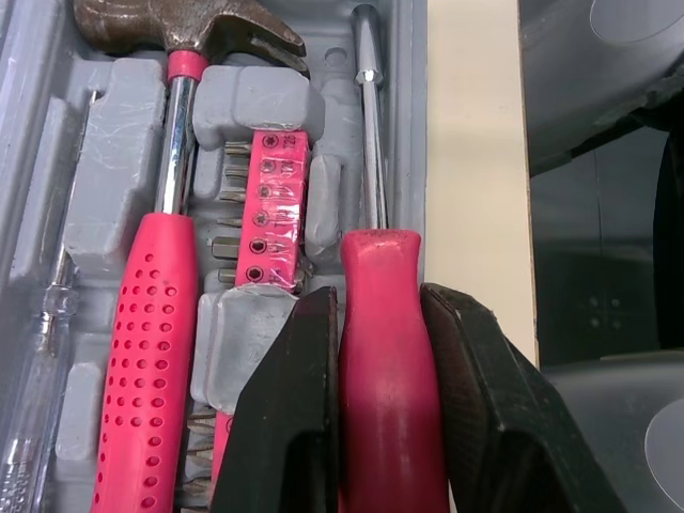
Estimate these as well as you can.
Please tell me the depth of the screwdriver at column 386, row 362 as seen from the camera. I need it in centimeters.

The screwdriver at column 386, row 362 sits about 7.6 cm away.

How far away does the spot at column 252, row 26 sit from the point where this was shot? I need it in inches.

Roughly 5.0 in from the viewpoint.

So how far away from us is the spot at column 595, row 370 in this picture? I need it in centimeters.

Maybe 22.6 cm.

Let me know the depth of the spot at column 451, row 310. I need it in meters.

The spot at column 451, row 310 sits about 0.078 m away.

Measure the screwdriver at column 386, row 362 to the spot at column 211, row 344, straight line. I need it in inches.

About 2.1 in, straight-line.

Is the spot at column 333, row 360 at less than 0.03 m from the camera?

No.

